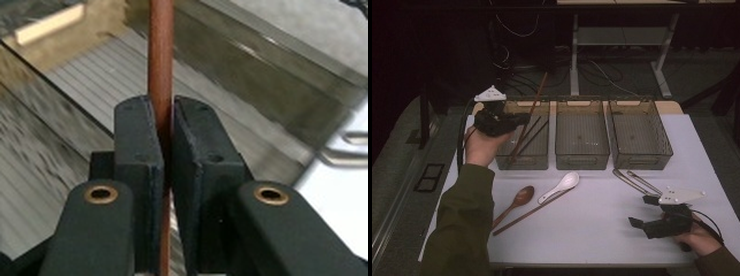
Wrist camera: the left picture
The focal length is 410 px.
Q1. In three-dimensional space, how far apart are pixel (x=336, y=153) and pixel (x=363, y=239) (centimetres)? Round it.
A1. Going straight from pixel (x=336, y=153) to pixel (x=363, y=239) covers 8 cm.

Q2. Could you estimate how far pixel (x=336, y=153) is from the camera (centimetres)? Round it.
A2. The photo places pixel (x=336, y=153) at a depth of 39 cm.

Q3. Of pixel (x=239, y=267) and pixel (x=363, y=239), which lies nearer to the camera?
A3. For pixel (x=239, y=267) versus pixel (x=363, y=239), closer to the camera is pixel (x=239, y=267).

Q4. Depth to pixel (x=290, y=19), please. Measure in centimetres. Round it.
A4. The estimated depth of pixel (x=290, y=19) from the camera is 50 cm.

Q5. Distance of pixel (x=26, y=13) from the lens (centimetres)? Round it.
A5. Measured from the camera, pixel (x=26, y=13) is 34 cm away.

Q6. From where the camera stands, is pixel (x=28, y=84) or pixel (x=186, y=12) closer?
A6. Of pixel (x=28, y=84) and pixel (x=186, y=12), the shallower in depth is pixel (x=28, y=84).

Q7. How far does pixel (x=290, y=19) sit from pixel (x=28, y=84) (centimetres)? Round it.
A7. The distance from pixel (x=28, y=84) to pixel (x=290, y=19) is 34 cm.

